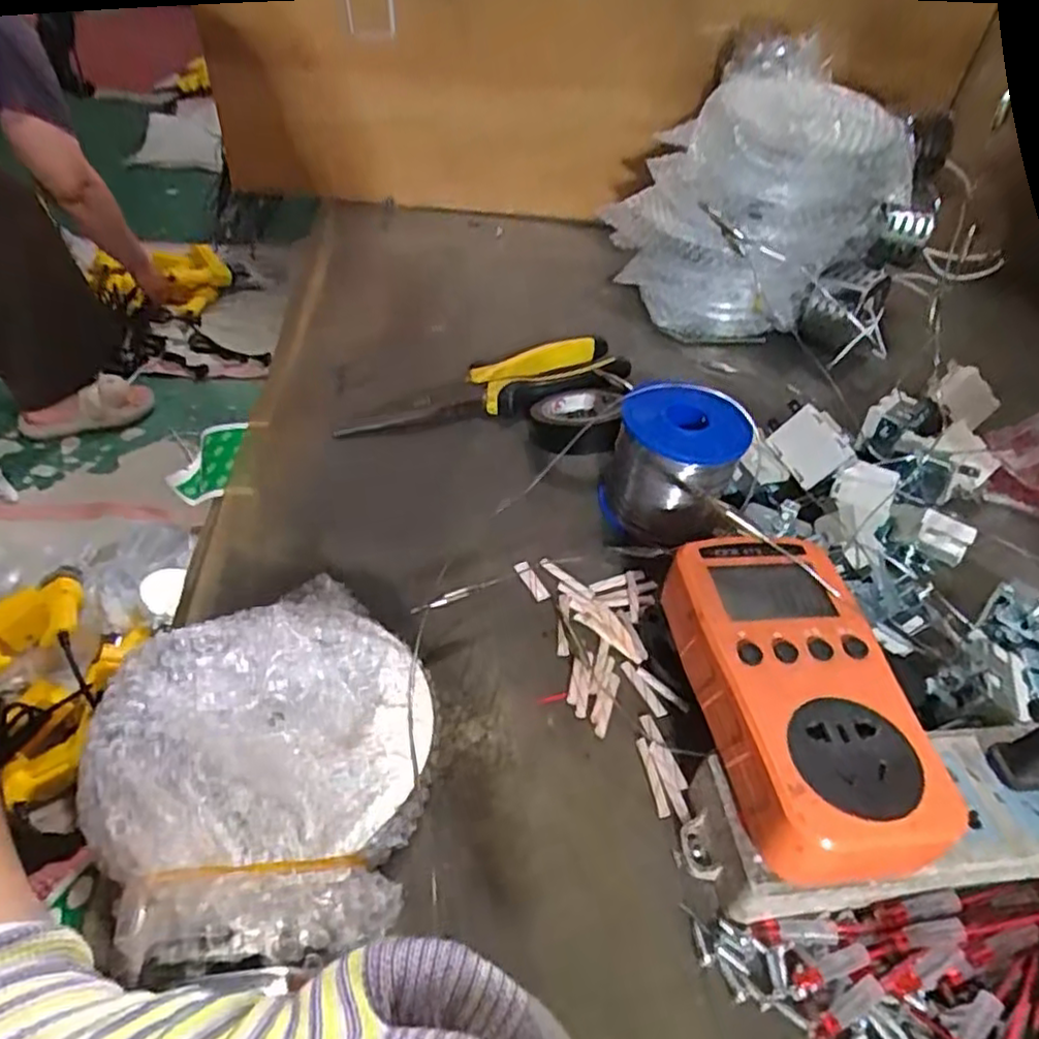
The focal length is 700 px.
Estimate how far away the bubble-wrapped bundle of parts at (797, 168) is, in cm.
52.1
